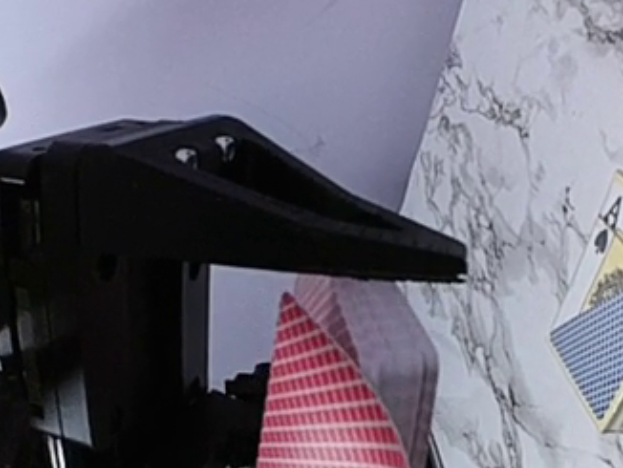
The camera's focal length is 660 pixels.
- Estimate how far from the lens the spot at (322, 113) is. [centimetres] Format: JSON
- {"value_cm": 61.3}
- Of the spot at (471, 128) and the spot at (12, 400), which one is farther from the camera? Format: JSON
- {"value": "spot at (471, 128)"}
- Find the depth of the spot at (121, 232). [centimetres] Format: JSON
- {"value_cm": 12.6}
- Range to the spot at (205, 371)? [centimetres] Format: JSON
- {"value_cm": 20.5}
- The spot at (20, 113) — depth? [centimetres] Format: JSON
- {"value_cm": 58.5}
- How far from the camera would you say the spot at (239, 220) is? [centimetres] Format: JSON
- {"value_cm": 12.7}
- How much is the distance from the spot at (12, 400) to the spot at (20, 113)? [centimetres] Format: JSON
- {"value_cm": 54.9}
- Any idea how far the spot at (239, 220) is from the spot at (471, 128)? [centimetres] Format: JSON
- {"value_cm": 37.1}
